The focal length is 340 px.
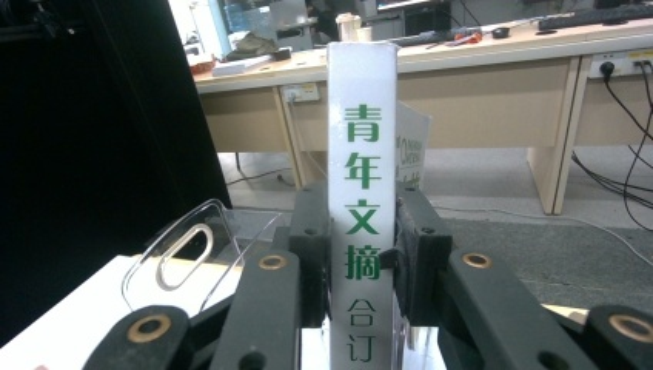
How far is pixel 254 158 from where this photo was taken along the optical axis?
2.633m

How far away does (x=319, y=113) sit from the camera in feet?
5.212

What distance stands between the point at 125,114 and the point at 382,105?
160.3cm

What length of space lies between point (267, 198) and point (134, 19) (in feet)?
3.681

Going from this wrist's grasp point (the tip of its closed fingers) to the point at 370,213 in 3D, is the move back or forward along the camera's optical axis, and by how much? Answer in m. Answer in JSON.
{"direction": "back", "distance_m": 0.021}

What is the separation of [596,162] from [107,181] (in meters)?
2.354

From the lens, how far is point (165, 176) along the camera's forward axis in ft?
4.985

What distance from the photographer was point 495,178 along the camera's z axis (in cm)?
181.6

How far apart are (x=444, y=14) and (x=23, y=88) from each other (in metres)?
1.752

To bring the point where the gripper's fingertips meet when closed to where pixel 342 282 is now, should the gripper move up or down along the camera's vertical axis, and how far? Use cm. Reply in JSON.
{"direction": "down", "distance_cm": 2.0}

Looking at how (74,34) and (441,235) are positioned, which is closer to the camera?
(441,235)

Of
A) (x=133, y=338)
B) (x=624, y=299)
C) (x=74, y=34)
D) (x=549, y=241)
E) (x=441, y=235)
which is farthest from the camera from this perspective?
(x=549, y=241)

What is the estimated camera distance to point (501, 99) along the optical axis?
129.6 centimetres

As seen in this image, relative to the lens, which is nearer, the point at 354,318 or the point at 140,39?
the point at 354,318

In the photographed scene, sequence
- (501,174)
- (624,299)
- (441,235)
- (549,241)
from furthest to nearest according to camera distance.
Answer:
(501,174), (549,241), (624,299), (441,235)

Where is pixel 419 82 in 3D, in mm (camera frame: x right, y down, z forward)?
(378, -418, 1355)

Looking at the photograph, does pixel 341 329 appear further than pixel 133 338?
Yes

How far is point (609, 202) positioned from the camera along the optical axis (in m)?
1.472

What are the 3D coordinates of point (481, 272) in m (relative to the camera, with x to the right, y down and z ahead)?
(0.032, 0.018, 0.069)

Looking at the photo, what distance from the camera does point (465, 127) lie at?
54.88 inches

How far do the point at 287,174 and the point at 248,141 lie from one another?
0.509 m

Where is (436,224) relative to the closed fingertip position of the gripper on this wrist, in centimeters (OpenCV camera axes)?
(1.8, 0.3, -3.1)

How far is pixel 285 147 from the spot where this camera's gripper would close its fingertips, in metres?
1.669

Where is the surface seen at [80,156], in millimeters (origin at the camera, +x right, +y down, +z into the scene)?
(-933, -111, 1263)

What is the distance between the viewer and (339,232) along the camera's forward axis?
0.299ft

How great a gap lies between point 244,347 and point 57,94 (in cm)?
150.1

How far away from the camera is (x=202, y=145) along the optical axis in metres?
1.431
